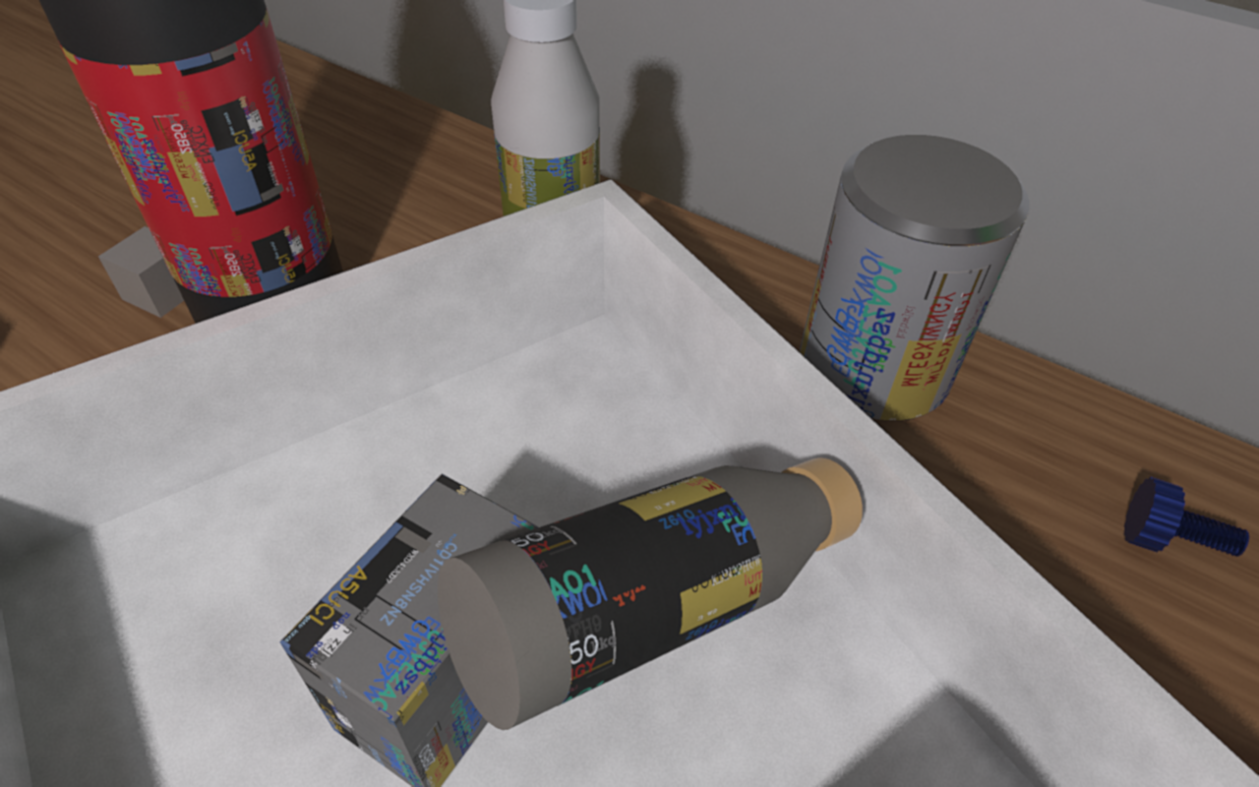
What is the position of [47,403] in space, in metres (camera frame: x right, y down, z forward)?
(-0.206, 0.004, 0.302)

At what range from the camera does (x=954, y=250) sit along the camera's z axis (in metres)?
0.321

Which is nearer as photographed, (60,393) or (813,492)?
(813,492)

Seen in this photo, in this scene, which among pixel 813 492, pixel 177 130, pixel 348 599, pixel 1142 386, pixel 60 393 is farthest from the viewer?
pixel 1142 386

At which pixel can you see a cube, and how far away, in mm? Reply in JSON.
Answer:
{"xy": [142, 273], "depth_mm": 417}

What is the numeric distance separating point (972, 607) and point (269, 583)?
257mm

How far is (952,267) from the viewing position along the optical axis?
1.073 feet

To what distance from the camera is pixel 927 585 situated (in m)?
0.294

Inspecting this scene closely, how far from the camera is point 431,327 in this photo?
0.379 meters

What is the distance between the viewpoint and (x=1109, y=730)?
9.69 inches

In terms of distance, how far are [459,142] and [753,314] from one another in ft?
0.984

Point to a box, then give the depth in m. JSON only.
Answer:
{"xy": [399, 639], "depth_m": 0.245}

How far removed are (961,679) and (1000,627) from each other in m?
0.039

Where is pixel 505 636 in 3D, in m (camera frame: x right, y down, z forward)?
(-0.030, 0.059, 0.208)

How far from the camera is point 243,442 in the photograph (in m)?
0.362

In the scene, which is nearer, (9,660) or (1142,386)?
(9,660)

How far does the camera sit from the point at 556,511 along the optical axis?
358 mm

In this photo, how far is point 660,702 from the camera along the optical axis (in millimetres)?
303

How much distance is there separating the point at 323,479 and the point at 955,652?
0.260 m
